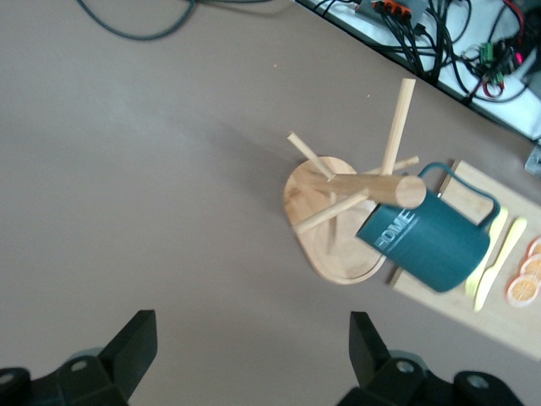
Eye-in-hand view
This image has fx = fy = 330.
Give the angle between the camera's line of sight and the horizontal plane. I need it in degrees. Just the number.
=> 82
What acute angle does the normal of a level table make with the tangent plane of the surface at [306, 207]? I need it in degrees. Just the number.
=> 89
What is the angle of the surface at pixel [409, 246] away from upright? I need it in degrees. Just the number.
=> 54
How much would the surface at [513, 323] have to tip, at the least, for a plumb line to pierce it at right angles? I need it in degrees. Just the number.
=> 2
